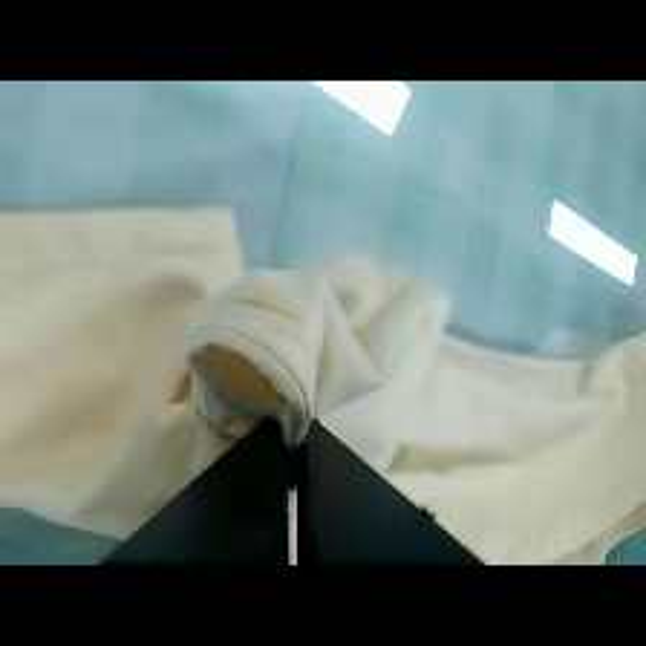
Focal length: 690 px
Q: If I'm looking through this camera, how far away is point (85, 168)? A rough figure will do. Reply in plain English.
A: Point (85, 168) appears at a camera distance of 26 centimetres.
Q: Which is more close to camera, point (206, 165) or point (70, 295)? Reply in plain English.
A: Between point (70, 295) and point (206, 165), the nearer to the camera turns out to be point (70, 295).
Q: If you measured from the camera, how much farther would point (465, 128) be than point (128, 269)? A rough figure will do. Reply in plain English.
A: Relative to the camera, point (465, 128) is deeper than point (128, 269) by 17 centimetres.
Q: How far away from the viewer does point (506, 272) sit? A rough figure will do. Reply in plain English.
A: Measured from the camera, point (506, 272) is 47 centimetres away.
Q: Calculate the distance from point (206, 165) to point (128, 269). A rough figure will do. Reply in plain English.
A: Measured point to point, point (206, 165) and point (128, 269) are 6 centimetres apart.
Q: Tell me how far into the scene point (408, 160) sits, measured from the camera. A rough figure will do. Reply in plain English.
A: The depth of point (408, 160) is 40 centimetres.
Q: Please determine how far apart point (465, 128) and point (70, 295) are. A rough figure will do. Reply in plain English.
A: The estimated distance from point (70, 295) to point (465, 128) is 29 centimetres.
